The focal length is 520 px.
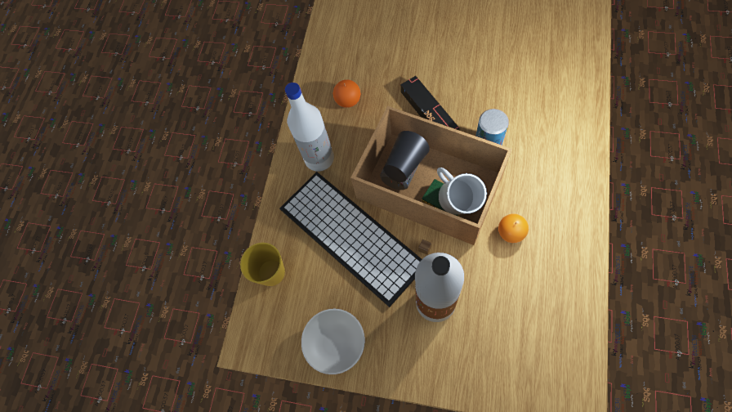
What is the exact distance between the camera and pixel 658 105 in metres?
2.105

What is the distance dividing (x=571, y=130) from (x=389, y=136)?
17.59 inches

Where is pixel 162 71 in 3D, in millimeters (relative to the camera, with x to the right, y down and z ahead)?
(-939, -621, 2411)

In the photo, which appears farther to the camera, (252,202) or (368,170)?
(252,202)

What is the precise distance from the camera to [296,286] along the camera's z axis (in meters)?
1.199

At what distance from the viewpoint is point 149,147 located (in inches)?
89.10

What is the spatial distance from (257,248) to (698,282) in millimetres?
1573

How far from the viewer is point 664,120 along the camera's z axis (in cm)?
207.7

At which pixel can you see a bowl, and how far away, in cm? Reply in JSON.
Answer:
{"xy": [332, 341], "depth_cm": 114.1}

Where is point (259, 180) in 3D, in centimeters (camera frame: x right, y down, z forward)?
(-44.0, -10.6, 215.2)

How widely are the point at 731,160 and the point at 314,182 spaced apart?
1682mm

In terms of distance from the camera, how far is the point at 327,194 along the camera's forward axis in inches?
49.73

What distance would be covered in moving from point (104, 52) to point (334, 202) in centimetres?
185.1

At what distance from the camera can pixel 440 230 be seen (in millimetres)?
1202

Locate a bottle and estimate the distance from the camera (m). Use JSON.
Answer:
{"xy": [438, 286], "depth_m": 0.901}

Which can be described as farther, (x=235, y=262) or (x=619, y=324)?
(x=235, y=262)

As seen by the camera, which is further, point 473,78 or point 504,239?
point 473,78

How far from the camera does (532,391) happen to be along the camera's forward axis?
106.9cm

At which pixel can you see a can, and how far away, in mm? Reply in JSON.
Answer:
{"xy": [493, 126], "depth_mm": 1167}

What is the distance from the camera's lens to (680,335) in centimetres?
177.6
